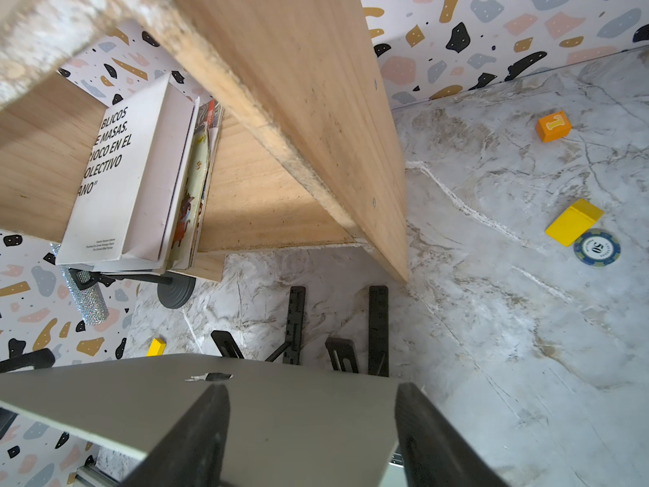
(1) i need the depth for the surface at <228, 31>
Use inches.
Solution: 3.4 inches
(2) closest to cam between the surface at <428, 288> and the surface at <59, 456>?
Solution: the surface at <428, 288>
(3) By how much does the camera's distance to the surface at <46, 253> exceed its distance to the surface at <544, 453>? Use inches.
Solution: 10.3 inches
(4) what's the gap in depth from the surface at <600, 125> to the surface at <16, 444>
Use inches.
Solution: 5.9 inches
